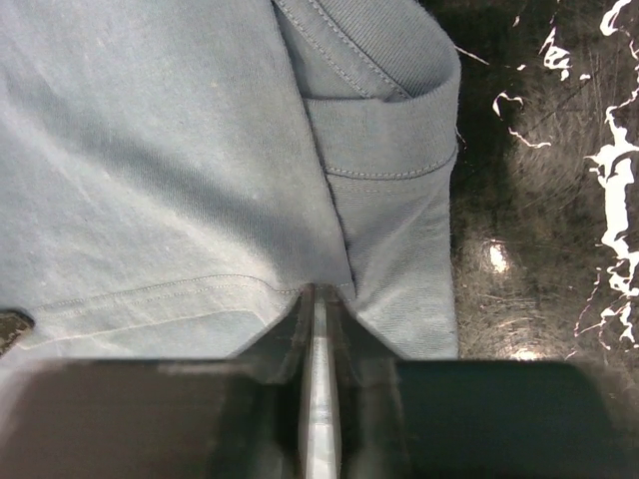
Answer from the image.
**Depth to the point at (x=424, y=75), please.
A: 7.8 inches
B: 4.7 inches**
B

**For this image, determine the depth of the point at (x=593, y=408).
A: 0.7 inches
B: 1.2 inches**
B

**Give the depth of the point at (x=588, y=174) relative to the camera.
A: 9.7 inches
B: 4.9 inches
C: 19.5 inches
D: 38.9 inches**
B

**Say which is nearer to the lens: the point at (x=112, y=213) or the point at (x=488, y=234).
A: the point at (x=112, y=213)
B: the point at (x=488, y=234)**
B

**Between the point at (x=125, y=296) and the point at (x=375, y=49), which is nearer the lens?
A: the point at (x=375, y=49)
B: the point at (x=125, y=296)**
A

